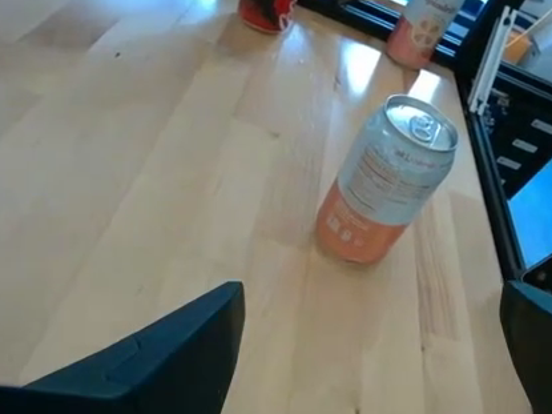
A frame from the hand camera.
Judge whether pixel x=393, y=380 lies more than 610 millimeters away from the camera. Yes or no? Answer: No
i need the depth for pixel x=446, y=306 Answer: 334 millimeters
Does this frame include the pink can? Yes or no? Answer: Yes
